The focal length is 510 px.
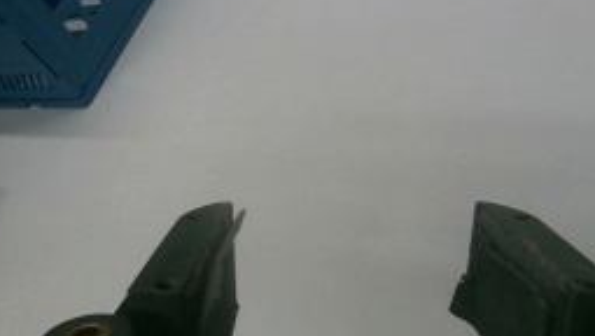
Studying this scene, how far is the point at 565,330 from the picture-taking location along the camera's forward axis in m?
0.07

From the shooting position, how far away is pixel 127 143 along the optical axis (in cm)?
25.5

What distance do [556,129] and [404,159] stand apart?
0.05 metres

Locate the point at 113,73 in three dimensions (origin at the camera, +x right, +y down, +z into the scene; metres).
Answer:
(-0.105, -0.053, 0.295)

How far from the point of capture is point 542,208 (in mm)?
164

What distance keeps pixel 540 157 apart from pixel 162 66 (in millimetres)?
198

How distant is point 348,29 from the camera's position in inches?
9.74

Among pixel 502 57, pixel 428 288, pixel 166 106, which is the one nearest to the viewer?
pixel 428 288

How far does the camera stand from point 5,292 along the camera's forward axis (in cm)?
22.5

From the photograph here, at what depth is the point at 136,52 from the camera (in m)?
0.30

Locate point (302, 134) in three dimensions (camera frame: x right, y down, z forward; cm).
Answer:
(0.2, -1.4, 21.9)

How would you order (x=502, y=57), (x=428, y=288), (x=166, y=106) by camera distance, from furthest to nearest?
(x=166, y=106) → (x=502, y=57) → (x=428, y=288)

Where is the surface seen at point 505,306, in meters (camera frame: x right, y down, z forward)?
(0.035, 0.024, 0.084)

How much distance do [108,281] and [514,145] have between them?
6.60 inches

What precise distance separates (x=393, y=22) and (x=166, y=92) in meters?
0.12

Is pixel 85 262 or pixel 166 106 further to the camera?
pixel 166 106

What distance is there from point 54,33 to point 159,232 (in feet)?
0.41

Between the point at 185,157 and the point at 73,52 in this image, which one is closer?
the point at 185,157

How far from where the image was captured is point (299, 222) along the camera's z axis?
19.3 centimetres

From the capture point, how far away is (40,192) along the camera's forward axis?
0.842ft

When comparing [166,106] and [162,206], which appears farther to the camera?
[166,106]

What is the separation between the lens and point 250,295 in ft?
0.60
